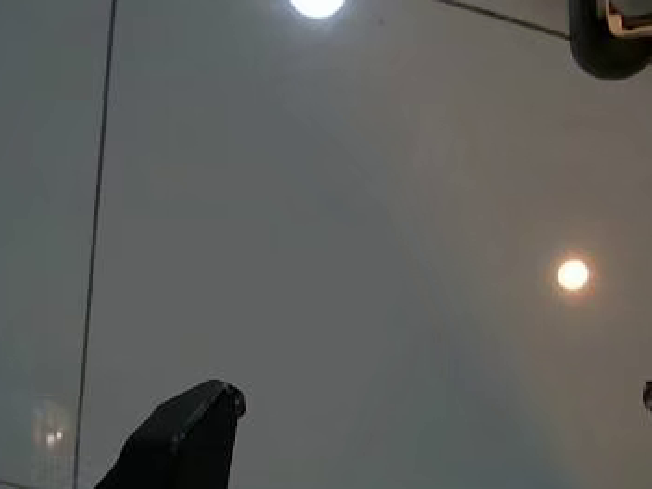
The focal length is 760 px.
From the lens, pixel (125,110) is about 0.641 metres away.
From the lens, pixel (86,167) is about 0.669 metres away.
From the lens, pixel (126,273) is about 0.711 metres away.
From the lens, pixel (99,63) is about 0.628 metres away.
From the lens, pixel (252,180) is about 0.651 metres away.
